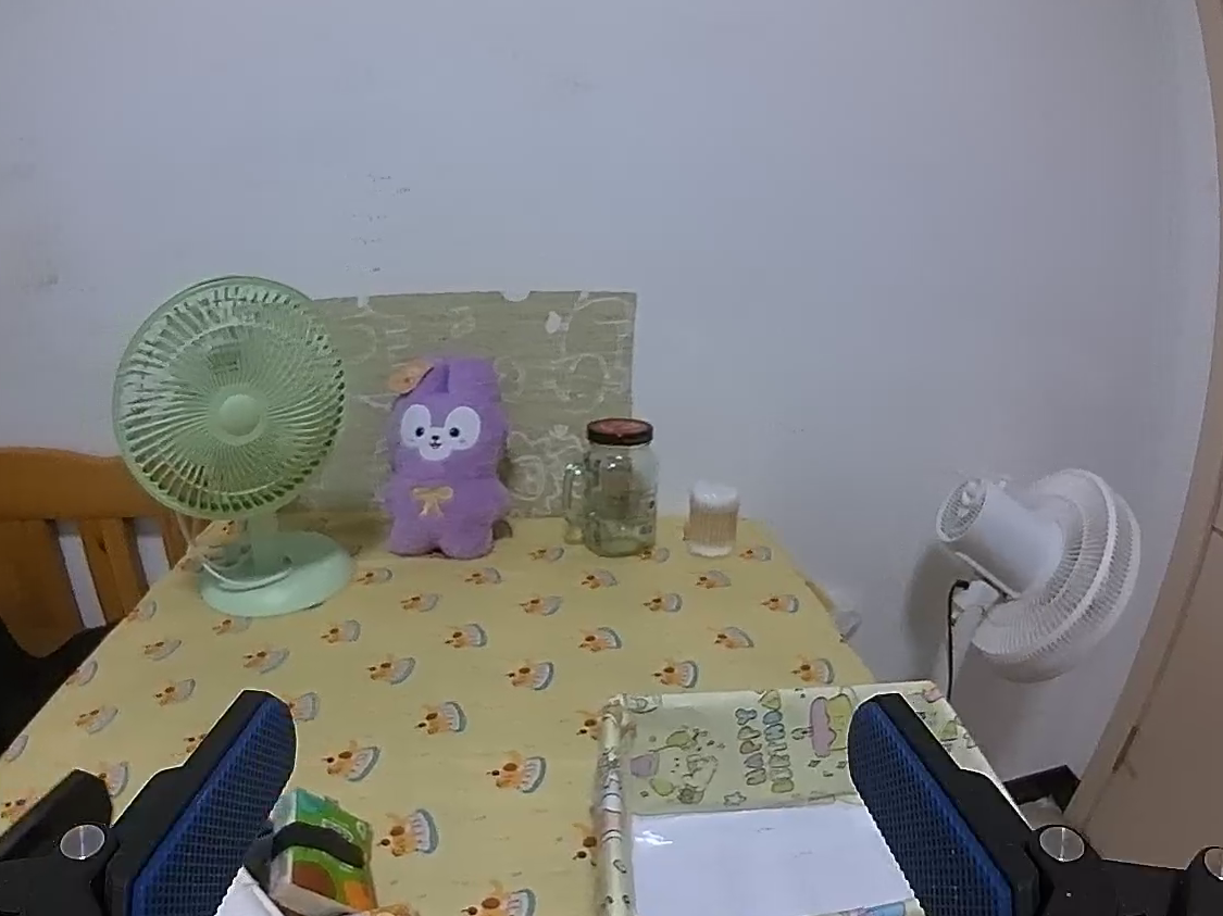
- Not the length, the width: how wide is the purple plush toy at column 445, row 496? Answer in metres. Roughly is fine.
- 0.12 metres.
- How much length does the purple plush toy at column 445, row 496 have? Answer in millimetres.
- 222 millimetres.
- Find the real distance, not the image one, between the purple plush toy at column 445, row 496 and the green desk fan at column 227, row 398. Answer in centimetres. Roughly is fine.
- 27 centimetres.
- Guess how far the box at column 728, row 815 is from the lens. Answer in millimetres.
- 361 millimetres.
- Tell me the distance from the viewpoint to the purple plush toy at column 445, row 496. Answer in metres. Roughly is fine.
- 0.71 metres.
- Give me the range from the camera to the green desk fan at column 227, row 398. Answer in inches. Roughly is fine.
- 19 inches.
